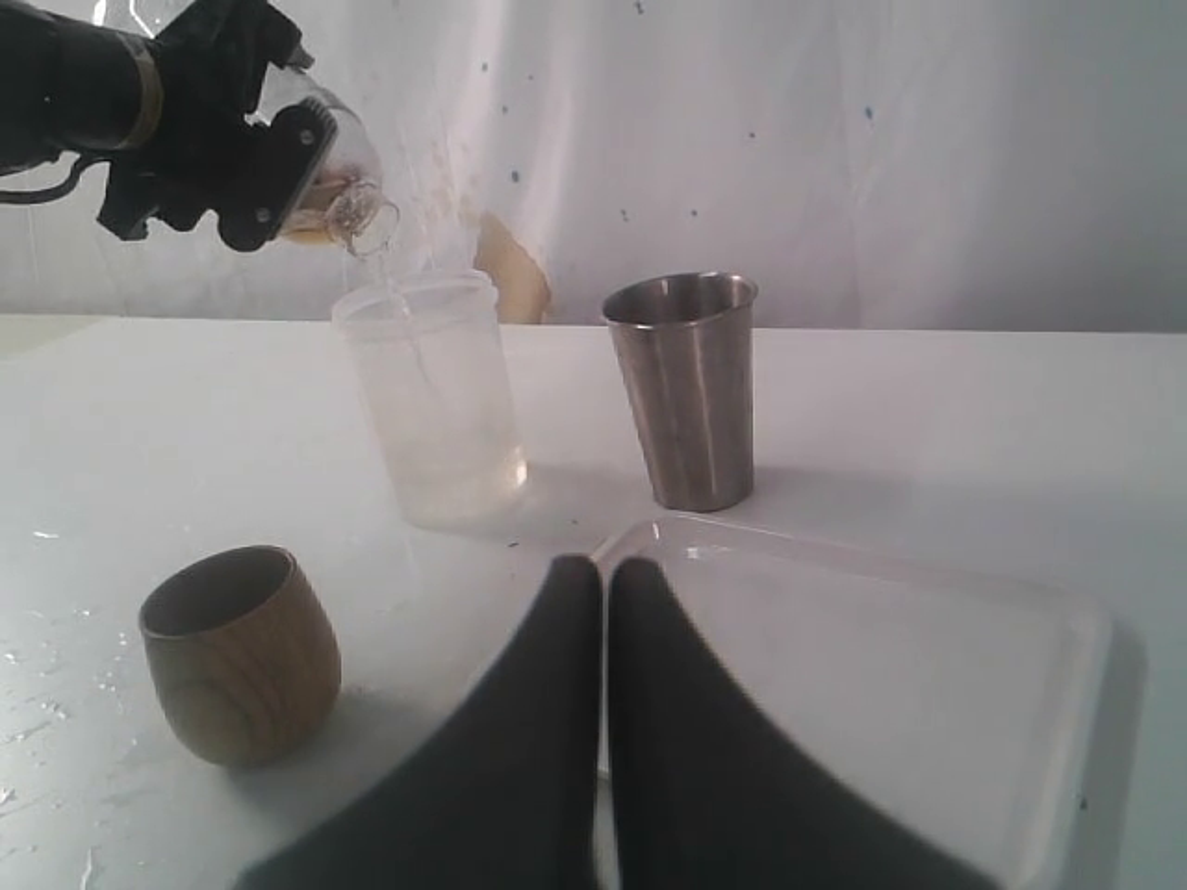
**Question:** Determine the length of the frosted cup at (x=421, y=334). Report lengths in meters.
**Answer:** 0.157 meters.

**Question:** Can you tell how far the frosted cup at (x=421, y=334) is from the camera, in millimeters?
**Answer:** 515 millimeters.

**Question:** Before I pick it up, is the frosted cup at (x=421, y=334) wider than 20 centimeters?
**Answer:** No.

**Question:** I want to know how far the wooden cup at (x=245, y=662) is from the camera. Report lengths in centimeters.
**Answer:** 37.7 centimeters.

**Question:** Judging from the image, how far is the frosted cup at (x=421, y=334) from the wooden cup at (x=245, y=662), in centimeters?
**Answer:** 20.6 centimeters.

